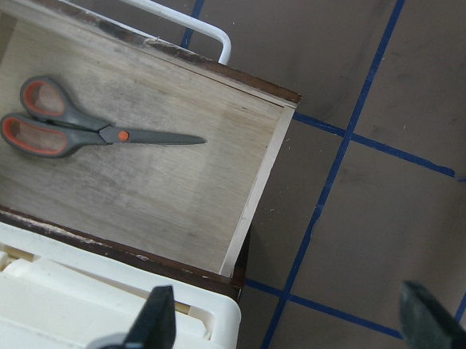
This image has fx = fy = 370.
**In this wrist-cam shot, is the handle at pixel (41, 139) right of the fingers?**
nope

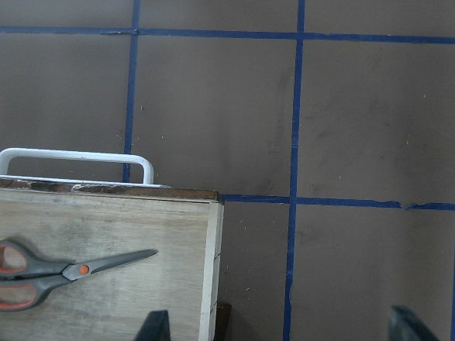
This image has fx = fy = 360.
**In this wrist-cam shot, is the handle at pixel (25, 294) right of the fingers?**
nope

